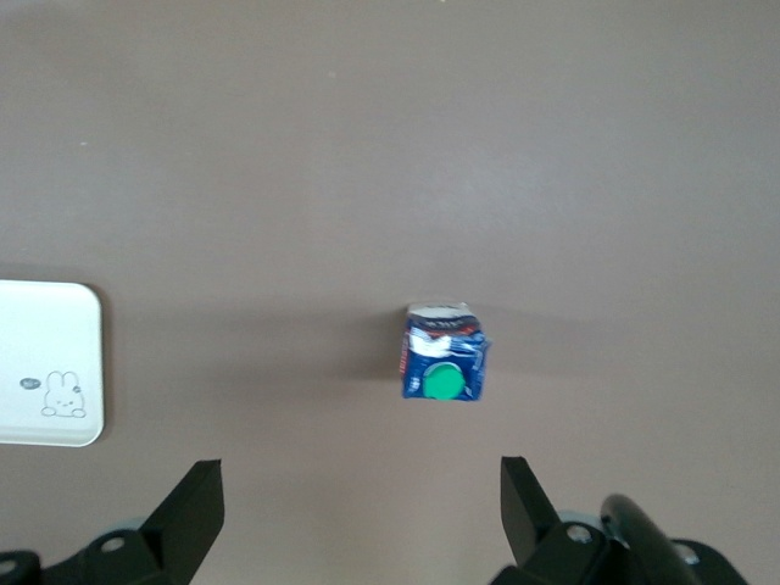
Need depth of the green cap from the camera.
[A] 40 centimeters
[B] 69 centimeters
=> [A]
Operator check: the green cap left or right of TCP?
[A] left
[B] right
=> [B]
